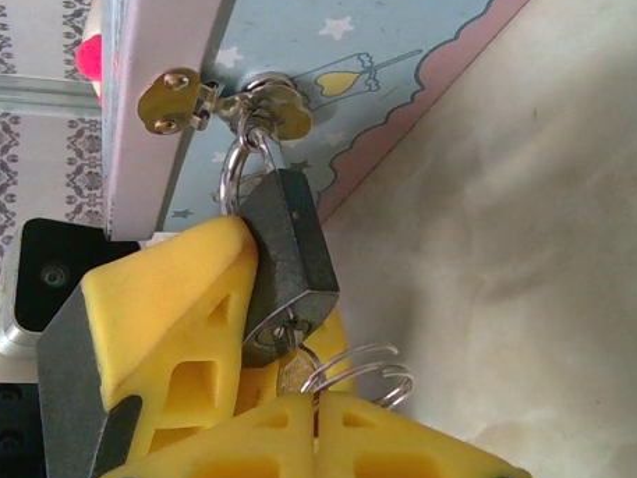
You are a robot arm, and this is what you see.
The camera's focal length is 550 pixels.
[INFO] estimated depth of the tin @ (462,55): 120 mm
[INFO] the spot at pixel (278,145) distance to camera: 121 mm
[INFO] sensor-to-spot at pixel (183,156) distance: 145 mm
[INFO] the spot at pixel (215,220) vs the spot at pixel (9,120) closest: The spot at pixel (215,220)
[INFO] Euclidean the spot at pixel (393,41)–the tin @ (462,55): 18 mm
